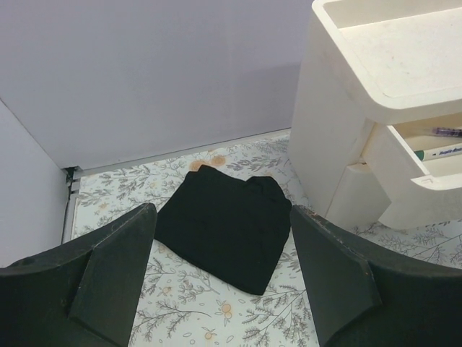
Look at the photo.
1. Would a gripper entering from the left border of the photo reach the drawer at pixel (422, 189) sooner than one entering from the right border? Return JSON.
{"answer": "no"}
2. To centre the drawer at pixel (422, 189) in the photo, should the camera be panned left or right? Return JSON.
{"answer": "right"}
